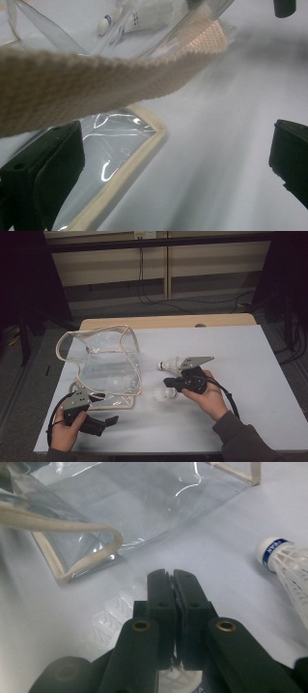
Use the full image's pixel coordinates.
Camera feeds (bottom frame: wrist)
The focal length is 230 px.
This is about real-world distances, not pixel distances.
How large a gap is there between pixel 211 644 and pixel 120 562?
6.46 inches

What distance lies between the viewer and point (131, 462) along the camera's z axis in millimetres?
340

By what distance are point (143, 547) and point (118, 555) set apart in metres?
0.027

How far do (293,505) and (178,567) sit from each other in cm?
13.9

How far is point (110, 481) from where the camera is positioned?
315 millimetres

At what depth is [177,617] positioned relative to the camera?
83 mm

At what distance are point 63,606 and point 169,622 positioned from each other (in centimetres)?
14.5

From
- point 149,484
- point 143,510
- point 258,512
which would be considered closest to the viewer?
point 258,512

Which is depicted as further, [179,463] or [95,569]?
[179,463]

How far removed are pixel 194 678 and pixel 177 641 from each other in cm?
5.2

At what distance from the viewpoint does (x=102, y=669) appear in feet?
0.193

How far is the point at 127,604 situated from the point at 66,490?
21.8 cm

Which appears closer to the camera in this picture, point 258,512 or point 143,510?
point 258,512

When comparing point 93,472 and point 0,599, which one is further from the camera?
point 93,472

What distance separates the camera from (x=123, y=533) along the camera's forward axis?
0.246 m

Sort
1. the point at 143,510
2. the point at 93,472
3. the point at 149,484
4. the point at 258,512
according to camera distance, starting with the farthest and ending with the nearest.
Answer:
the point at 93,472 > the point at 149,484 > the point at 143,510 > the point at 258,512

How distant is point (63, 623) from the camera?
18.8 cm

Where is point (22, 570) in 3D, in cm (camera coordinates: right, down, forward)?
(-13.6, -0.7, 23.4)

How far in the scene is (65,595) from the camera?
20.6cm

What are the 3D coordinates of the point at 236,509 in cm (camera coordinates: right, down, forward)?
(8.7, -7.3, 24.4)

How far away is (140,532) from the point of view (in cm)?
24.3

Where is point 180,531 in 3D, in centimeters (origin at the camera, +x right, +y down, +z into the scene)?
(2.7, -4.7, 23.6)

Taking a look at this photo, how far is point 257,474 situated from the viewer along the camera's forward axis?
0.838 ft
